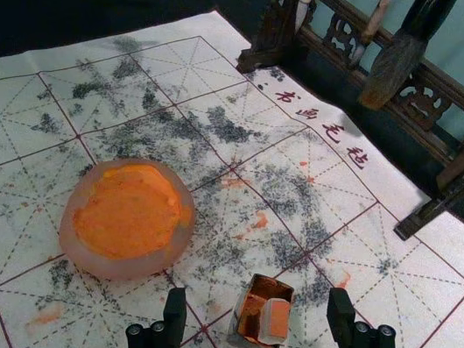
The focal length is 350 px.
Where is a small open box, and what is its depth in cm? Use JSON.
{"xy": [242, 307], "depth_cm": 20.5}
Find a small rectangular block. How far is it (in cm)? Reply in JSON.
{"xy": [274, 323], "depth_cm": 17.0}
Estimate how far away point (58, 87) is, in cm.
33.9
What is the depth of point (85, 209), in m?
0.248
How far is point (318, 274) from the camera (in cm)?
26.5
